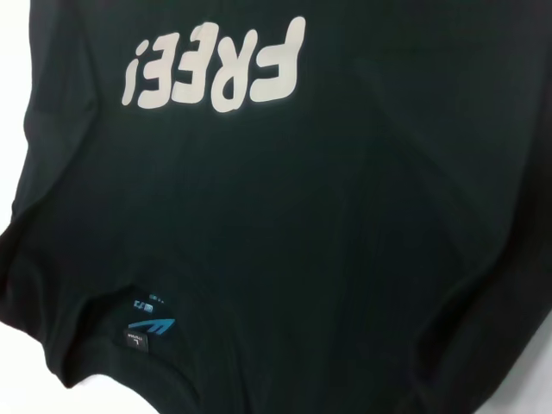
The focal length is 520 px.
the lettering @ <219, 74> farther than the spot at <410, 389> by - 12.1 centimetres
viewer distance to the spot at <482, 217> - 20.8 centimetres
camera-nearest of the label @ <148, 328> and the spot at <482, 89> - the spot at <482, 89>
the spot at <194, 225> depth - 32.5 centimetres
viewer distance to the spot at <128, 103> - 40.3 centimetres
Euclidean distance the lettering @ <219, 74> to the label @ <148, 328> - 16.9 centimetres
